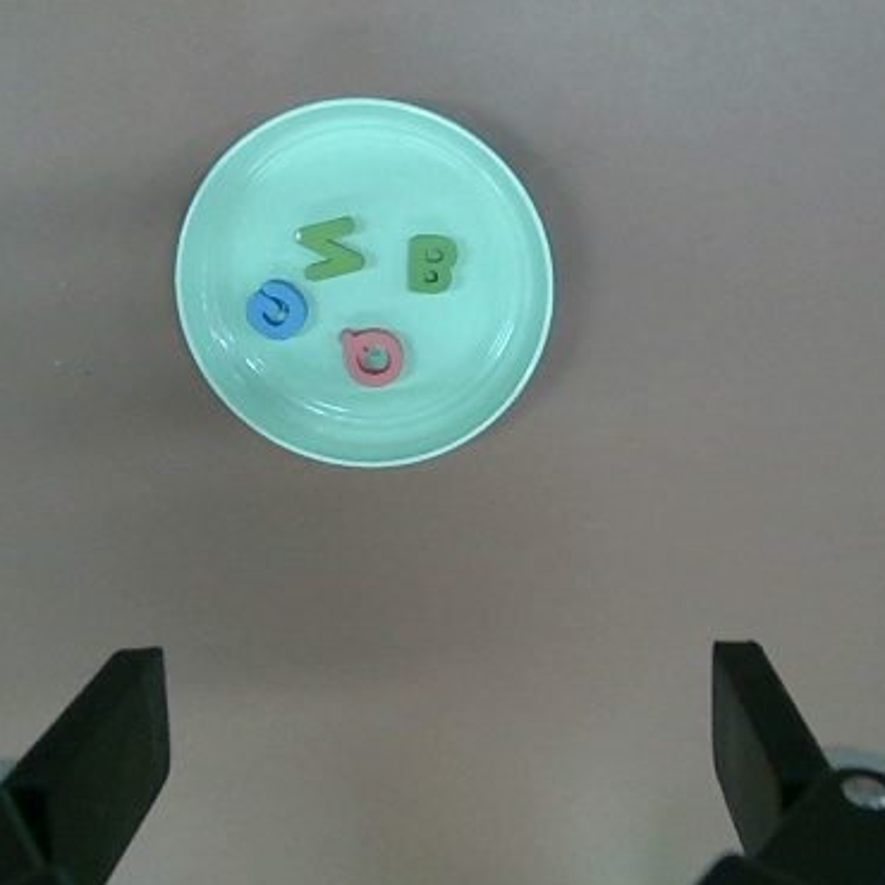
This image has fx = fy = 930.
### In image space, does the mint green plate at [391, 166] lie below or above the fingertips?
The mint green plate at [391, 166] appears above the fingertips in the photo.

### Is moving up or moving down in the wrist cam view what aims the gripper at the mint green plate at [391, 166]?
Head up to aim at the mint green plate.

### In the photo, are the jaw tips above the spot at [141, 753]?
Yes.

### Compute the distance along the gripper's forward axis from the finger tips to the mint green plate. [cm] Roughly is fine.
Close to 34 cm.

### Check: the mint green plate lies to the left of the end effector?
Yes.

